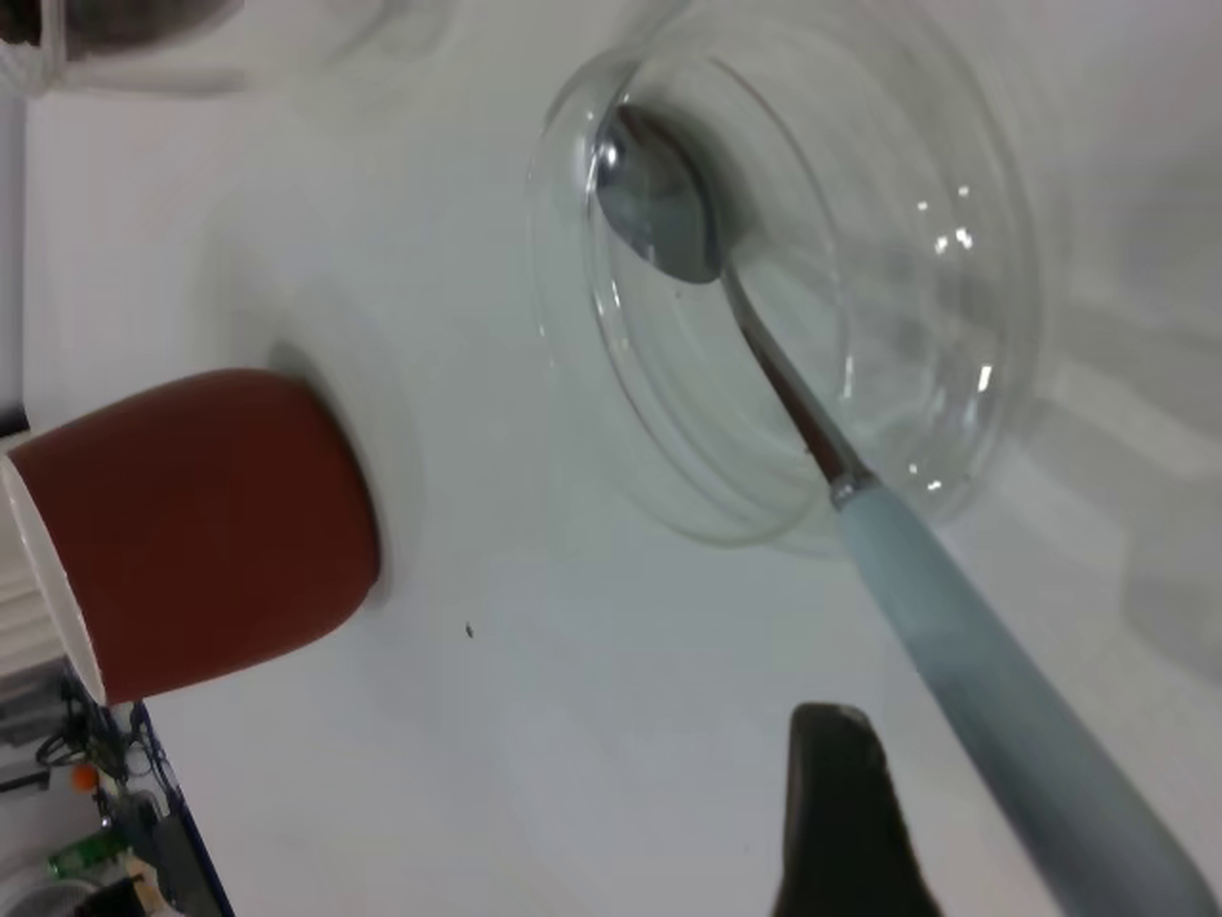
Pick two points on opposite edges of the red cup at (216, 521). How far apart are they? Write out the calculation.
Actual span ≈ 11.5 cm
Opposite edges: (39, 590), (358, 468)
Apparent span = √((358 − 39)² + (590 − 468)²) = 342 px
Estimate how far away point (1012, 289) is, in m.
0.153
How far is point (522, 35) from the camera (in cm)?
22.2
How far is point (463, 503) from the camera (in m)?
0.311
